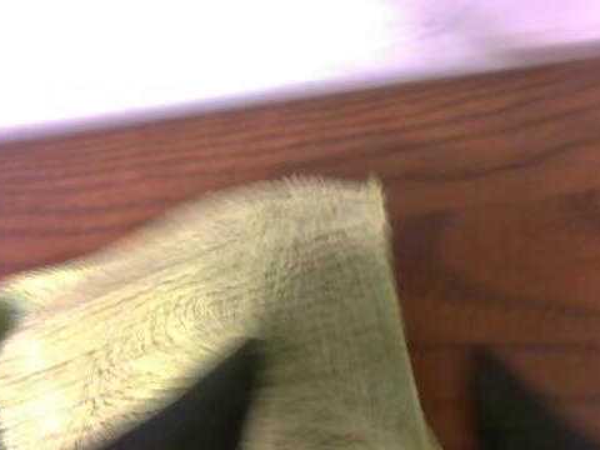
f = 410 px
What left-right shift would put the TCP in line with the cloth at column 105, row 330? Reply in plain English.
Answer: Something like 9.7 centimeters to the left.
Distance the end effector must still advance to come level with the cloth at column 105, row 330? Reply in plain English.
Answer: Roughly 4.9 centimeters.
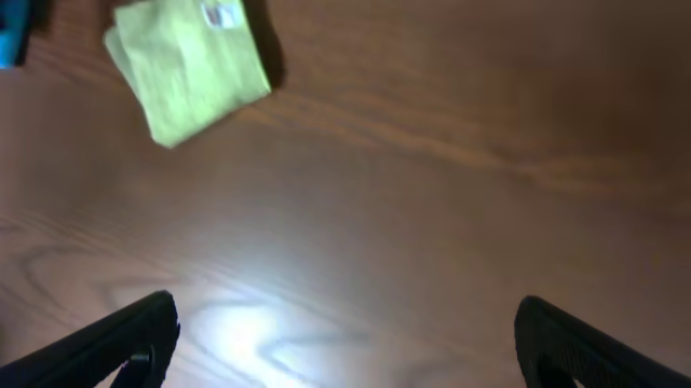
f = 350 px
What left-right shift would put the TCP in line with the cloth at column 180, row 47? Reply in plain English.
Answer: Something like 16.5 centimeters to the left.
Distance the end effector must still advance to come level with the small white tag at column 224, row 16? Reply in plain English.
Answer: Roughly 30.9 centimeters.
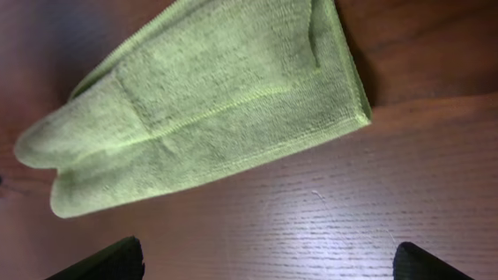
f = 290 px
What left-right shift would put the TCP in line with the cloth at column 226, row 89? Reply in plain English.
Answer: Something like 2.6 centimeters to the left.
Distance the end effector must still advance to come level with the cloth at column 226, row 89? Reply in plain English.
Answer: Roughly 11.4 centimeters.
